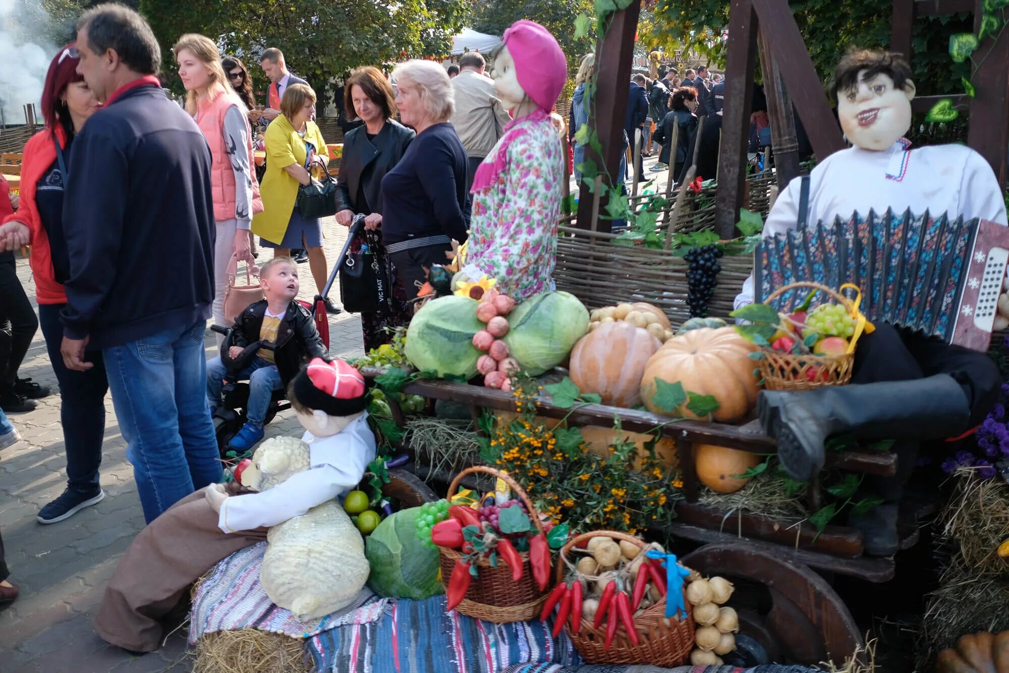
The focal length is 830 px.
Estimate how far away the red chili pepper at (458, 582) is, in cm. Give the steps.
Opposite edges: (464, 562), (451, 610)
Physical span ≈ 15.4 cm
Span in the image = sqrt((464 - 451)^2 + (610 - 562)^2) = 50 px
Depth = focal length * physical span / span in the image = 830 * 15.4 / 50 = 255.6 cm
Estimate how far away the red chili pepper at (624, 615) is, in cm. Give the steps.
Opposite edges: (620, 591), (634, 645)
Physical span ≈ 15.9 cm
Span in the image = sqrt((634 - 620)^2 + (645 - 591)^2) = 56 px
Depth = focal length * physical span / span in the image = 830 * 15.9 / 56 = 235.7 cm
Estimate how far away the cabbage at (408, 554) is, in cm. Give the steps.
Opposite edges: (414, 507), (414, 599)
Physical span ≈ 32.0 cm
Span in the image = 599 - 507 = 92 px
Depth = focal length * physical span / span in the image = 830 * 32.0 / 92 = 288.7 cm
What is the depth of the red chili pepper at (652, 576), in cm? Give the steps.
Opposite edges: (640, 564), (666, 592)
Physical span ≈ 11.2 cm
Span in the image = sqrt((666 - 640)^2 + (592 - 564)^2) = 38 px
Depth = focal length * physical span / span in the image = 830 * 11.2 / 38 = 244.6 cm
